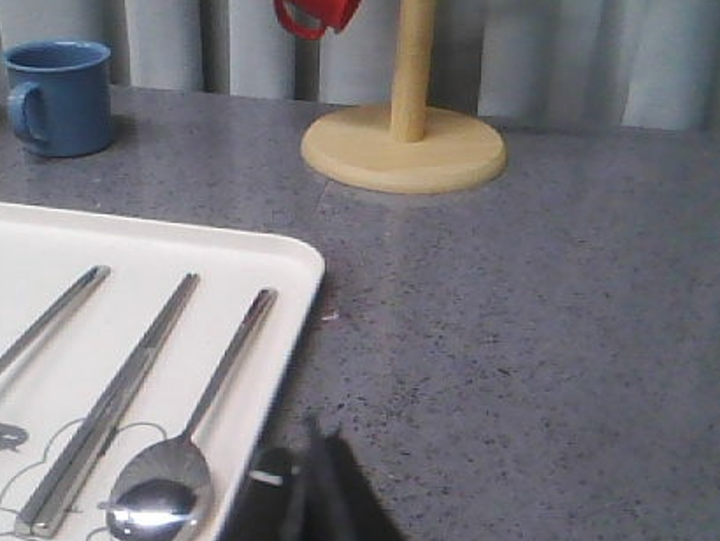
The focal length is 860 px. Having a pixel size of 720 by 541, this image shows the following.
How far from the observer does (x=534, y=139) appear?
67.6 centimetres

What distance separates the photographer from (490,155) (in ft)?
2.01

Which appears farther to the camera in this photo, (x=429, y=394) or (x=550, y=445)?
(x=429, y=394)

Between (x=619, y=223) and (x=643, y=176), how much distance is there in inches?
3.26

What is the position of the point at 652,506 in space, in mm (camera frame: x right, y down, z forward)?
(111, 90, 341)

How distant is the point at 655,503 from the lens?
1.126ft

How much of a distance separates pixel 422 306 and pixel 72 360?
0.18m

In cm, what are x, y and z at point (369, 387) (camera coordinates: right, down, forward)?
(0.4, 5.3, 39.6)

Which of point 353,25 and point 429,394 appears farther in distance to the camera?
point 353,25

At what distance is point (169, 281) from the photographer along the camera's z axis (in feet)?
1.52

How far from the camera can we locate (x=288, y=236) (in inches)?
20.43

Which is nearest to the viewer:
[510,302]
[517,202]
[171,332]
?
[171,332]

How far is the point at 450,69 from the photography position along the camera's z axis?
73.6 centimetres

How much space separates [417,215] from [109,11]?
40.2cm

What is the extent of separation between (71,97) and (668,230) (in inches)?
15.84

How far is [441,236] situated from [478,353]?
0.12 metres

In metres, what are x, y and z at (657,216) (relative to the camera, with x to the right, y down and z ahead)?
(0.186, -0.034, 0.564)

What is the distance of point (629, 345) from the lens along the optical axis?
17.18 inches

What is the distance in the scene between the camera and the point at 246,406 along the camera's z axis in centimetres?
37.6

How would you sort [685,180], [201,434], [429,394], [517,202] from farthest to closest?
[685,180]
[517,202]
[429,394]
[201,434]

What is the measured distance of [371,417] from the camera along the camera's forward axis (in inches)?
14.86

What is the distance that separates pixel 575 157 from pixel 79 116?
1.174 feet

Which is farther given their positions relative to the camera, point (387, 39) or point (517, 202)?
point (387, 39)
